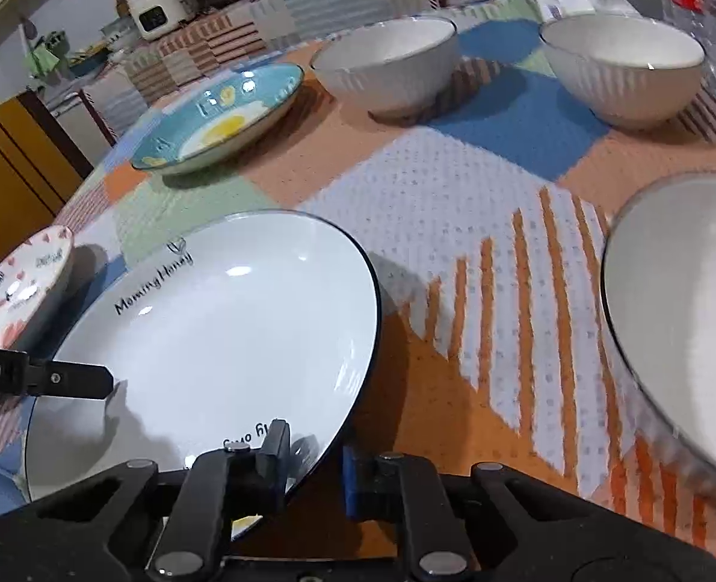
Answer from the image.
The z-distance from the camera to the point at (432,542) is 6.1cm.
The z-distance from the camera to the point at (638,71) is 20.0cm.
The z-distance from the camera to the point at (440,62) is 29.8cm.
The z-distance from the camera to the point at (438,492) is 7.9cm.
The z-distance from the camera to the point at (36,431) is 17.6cm.
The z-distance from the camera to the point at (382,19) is 117.5cm.
